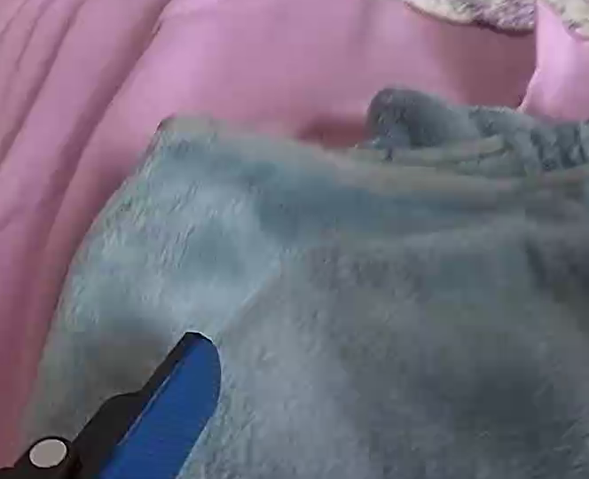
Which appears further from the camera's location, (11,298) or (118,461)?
(11,298)

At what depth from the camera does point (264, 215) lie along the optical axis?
0.166 m

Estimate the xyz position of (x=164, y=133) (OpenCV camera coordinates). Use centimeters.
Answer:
(-4.3, -3.3, 17.1)

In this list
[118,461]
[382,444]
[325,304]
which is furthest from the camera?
[325,304]

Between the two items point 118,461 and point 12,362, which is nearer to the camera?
point 118,461

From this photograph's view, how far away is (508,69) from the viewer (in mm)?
294

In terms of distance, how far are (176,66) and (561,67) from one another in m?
0.218

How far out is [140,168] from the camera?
166mm

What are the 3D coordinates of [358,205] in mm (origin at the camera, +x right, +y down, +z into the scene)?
(21, -11, 176)

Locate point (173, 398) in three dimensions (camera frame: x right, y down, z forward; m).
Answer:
(-0.024, 0.030, 0.100)

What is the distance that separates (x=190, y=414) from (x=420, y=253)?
88mm

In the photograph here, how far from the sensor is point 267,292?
0.154 metres

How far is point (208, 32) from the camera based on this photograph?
12.38 inches

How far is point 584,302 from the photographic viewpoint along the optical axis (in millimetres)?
142

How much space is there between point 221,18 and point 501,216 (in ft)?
0.785

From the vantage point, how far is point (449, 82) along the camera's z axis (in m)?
0.288

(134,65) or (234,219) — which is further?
(134,65)

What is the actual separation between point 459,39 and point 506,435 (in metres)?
0.275

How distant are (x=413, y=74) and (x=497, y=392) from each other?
209 millimetres

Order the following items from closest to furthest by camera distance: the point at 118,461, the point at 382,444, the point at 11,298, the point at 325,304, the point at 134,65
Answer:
the point at 118,461 → the point at 382,444 → the point at 325,304 → the point at 11,298 → the point at 134,65

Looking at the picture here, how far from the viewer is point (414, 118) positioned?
0.202 m

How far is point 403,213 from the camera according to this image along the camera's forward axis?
17.5 cm

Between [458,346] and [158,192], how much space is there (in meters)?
0.096
